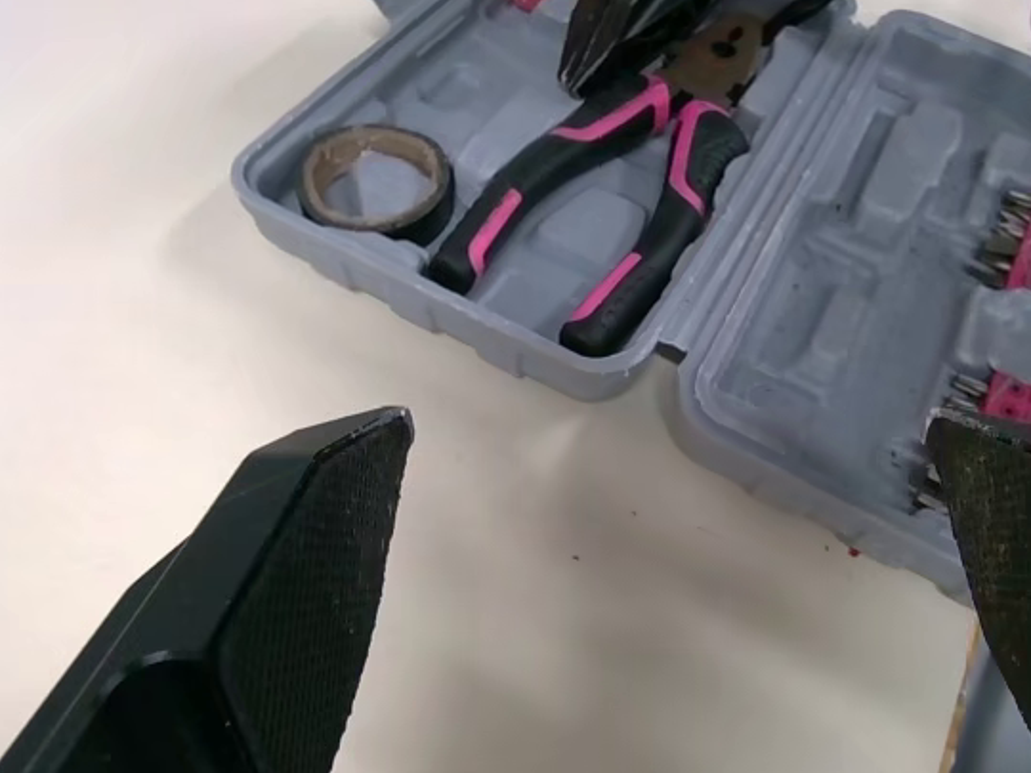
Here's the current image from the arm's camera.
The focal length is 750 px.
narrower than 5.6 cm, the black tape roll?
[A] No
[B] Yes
[B] Yes
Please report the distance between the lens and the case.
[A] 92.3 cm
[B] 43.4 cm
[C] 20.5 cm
[C] 20.5 cm
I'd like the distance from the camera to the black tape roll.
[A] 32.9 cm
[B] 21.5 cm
[B] 21.5 cm
